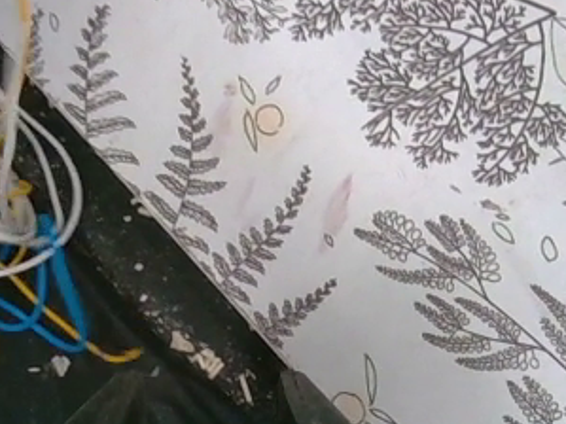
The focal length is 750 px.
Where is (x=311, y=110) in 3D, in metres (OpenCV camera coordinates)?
(0.006, -0.024, 0.185)

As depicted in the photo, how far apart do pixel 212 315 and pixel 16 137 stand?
0.250ft

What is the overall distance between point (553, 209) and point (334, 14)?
69 millimetres

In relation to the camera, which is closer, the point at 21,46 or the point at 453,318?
the point at 453,318

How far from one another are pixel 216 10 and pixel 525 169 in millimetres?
85

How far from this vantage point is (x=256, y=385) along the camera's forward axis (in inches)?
7.37

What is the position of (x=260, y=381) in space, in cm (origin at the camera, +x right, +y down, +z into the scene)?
(-0.6, 4.3, 18.7)

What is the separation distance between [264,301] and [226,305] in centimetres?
1.3

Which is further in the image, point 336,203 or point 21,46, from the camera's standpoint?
point 21,46

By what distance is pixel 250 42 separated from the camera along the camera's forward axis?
0.626ft

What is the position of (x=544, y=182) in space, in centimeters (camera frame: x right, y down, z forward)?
(5.7, -0.6, 17.1)

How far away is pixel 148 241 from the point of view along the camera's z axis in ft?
0.651

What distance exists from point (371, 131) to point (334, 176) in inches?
0.54

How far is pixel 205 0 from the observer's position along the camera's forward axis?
0.639ft

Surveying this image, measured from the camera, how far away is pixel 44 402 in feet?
0.651

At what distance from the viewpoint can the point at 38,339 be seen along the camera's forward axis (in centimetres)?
20.1

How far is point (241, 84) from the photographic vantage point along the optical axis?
190mm

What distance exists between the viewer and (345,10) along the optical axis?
186 millimetres

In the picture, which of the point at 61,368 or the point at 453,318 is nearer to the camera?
the point at 453,318

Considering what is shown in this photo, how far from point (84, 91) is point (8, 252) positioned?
0.161 feet

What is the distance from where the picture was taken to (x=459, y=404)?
0.558ft
